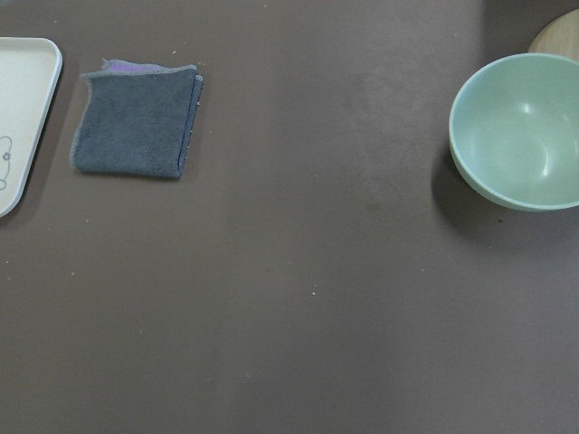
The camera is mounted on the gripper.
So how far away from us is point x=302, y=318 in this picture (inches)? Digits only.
14.6
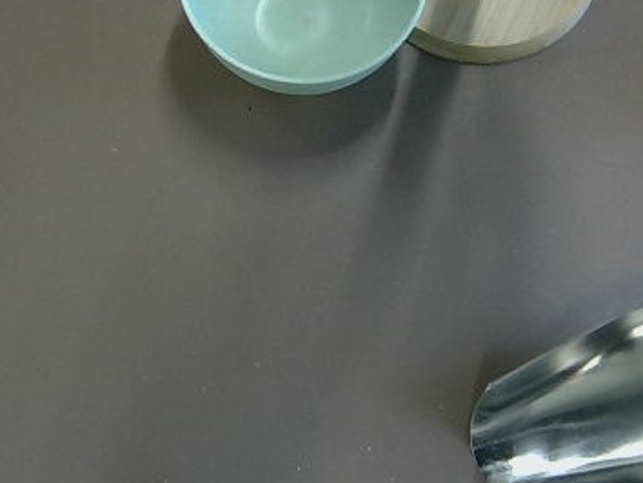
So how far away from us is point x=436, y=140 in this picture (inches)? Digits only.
19.4
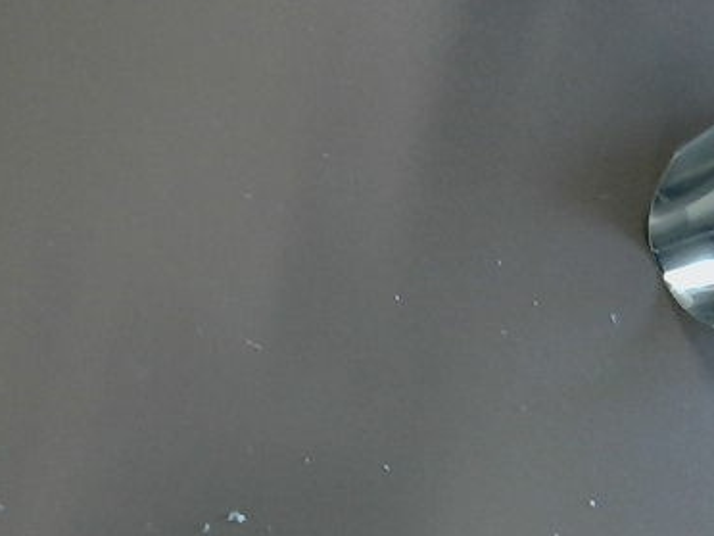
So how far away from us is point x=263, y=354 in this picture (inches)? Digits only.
12.1
